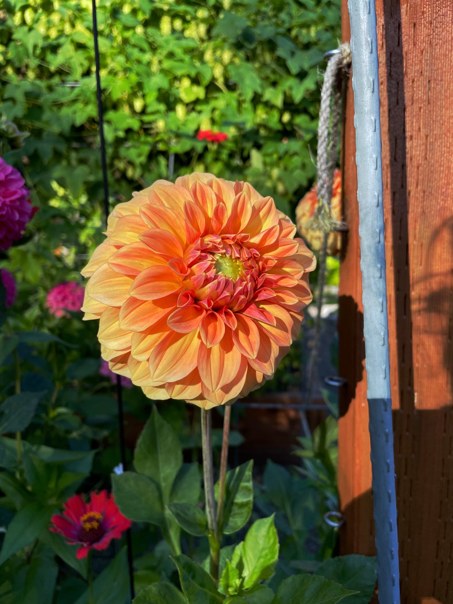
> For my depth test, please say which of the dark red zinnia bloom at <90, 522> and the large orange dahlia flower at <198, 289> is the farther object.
the dark red zinnia bloom
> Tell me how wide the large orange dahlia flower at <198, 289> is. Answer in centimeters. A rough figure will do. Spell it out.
fourteen centimetres
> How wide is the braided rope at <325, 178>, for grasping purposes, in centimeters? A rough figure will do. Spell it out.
one centimetre
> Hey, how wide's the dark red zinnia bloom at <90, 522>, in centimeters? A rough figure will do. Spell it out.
seven centimetres
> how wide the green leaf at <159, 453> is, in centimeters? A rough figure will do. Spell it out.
four centimetres
